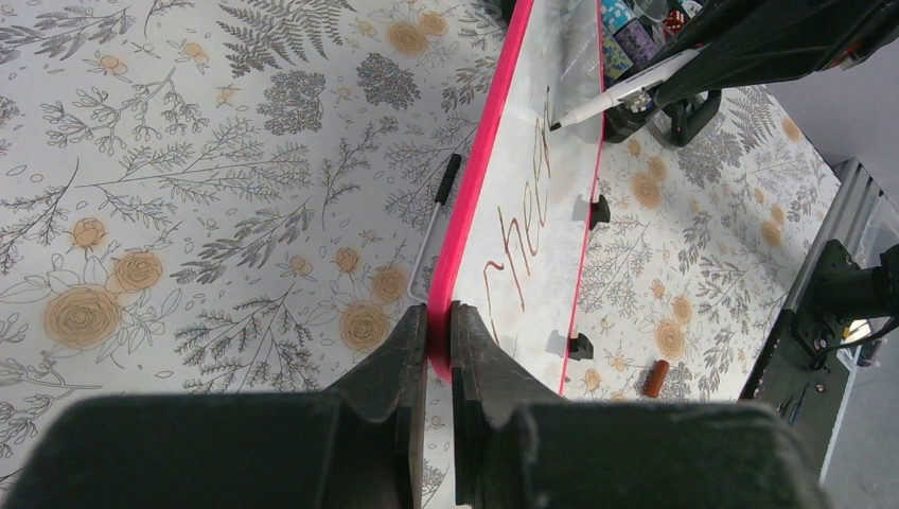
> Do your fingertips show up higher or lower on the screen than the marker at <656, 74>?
Lower.
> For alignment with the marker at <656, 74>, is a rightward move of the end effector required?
Yes
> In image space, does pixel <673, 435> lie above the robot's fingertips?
No.
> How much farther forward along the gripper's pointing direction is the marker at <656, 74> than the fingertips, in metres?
0.147 m forward.
